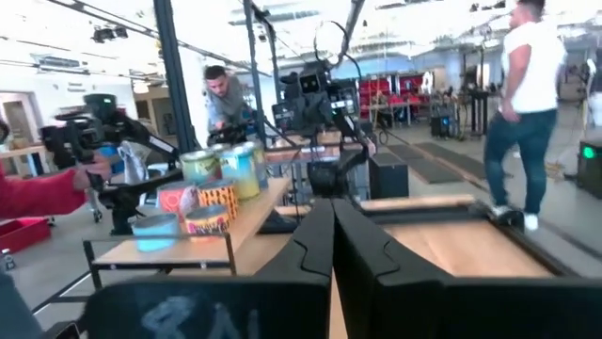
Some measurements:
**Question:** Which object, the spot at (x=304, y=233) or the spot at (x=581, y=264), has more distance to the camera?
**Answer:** the spot at (x=581, y=264)

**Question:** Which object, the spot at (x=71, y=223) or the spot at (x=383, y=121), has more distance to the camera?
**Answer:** the spot at (x=383, y=121)

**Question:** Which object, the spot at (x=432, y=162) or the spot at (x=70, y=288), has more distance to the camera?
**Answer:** the spot at (x=432, y=162)

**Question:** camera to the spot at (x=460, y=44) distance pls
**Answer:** 5.06 meters

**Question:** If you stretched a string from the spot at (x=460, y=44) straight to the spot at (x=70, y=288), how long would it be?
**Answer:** 5.96 meters

